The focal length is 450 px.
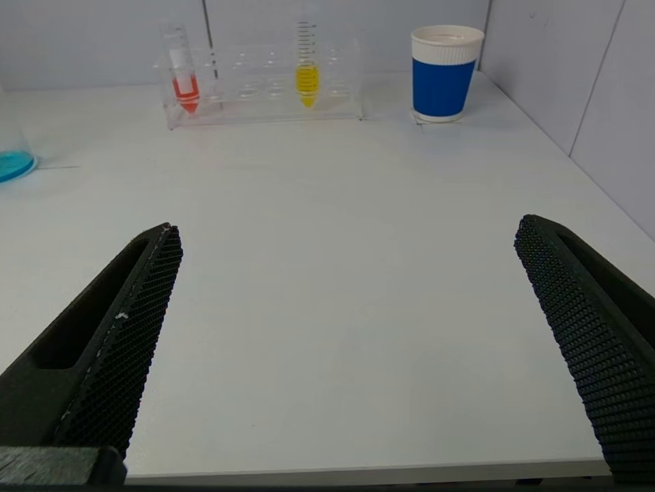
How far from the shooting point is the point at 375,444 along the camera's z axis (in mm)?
223

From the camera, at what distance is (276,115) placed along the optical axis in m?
0.545

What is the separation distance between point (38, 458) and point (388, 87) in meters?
0.629

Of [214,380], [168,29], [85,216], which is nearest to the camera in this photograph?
[214,380]

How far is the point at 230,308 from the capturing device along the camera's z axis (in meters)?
0.299

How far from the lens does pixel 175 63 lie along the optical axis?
1.636 ft

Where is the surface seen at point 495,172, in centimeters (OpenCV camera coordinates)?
(16.2, -7.1, 43.4)

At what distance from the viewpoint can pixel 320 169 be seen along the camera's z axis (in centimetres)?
44.7

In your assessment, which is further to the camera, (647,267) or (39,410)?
(647,267)

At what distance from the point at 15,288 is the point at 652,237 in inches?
19.06

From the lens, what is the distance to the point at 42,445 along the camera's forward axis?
63 millimetres

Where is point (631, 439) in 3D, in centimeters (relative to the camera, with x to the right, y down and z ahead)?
(5.3, 3.4, 7.9)

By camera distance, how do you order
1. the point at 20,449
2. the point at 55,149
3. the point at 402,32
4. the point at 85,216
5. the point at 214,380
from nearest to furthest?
the point at 20,449
the point at 214,380
the point at 85,216
the point at 55,149
the point at 402,32

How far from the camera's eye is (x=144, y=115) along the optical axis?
57.2 cm

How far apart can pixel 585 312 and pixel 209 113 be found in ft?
1.715

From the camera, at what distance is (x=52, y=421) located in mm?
66

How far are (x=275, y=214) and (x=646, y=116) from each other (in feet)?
0.992

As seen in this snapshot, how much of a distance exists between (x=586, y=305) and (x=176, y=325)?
25.1 centimetres

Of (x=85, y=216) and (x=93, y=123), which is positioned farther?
(x=93, y=123)

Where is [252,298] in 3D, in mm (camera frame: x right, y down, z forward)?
(-52, 36, 306)

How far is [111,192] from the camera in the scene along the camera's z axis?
0.421 metres

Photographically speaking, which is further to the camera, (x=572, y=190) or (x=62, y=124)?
(x=62, y=124)

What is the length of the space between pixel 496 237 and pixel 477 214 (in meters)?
0.032
